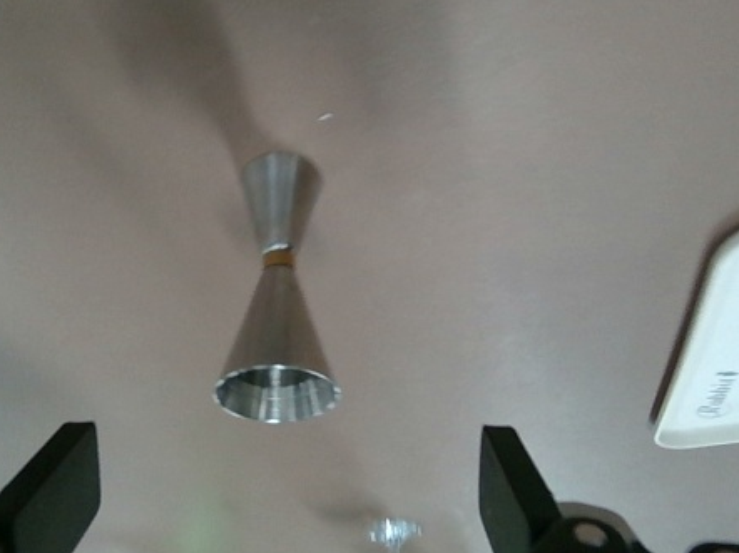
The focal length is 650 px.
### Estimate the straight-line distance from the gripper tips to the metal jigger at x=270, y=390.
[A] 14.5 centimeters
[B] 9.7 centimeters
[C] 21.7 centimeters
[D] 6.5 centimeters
[B] 9.7 centimeters

